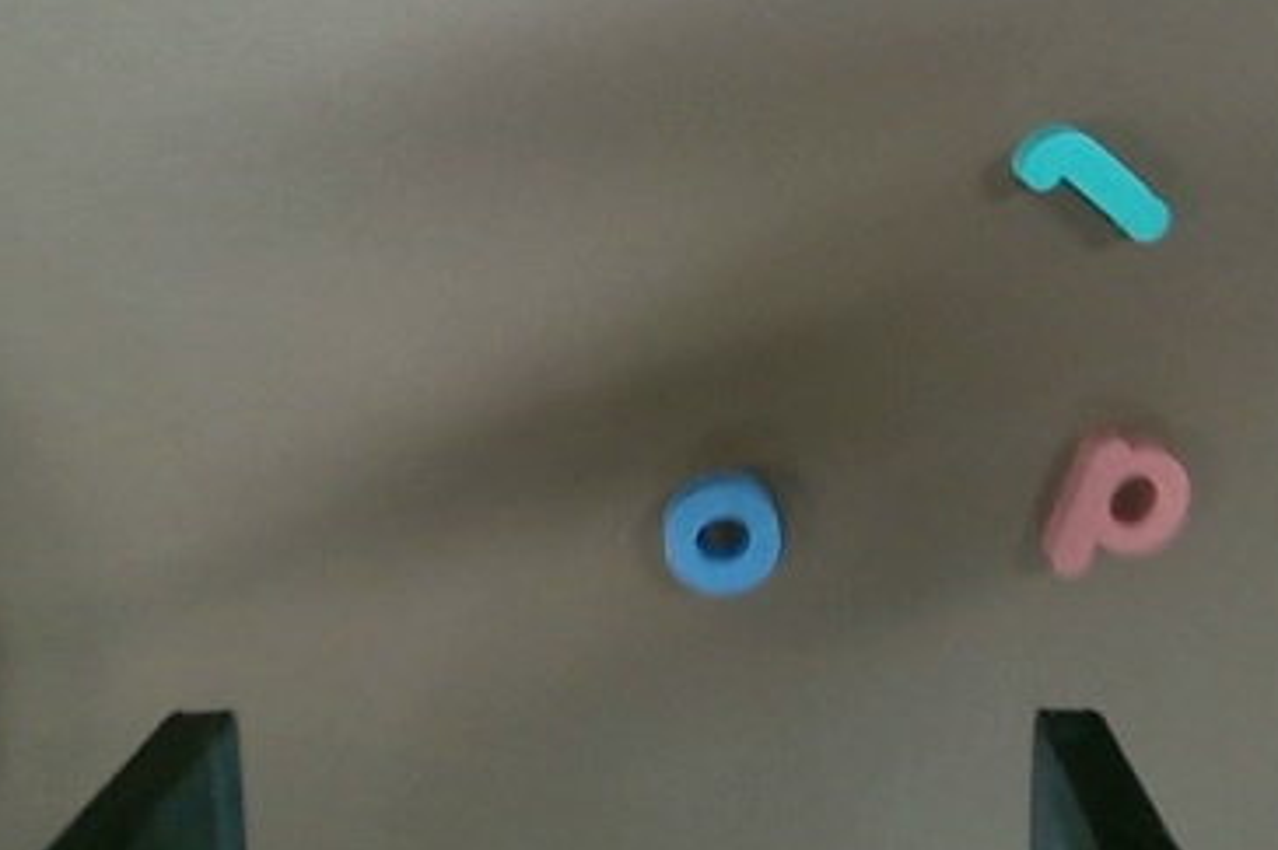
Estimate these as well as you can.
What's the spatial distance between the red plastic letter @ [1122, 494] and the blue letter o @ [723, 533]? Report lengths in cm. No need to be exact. about 9 centimeters
